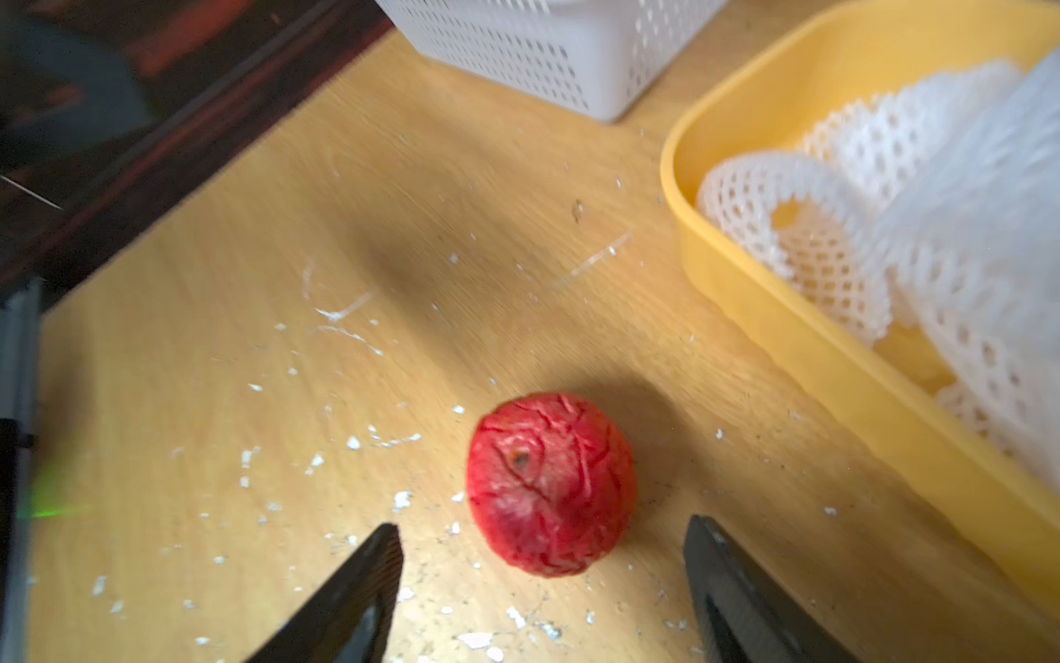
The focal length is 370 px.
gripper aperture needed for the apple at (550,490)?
2.4in

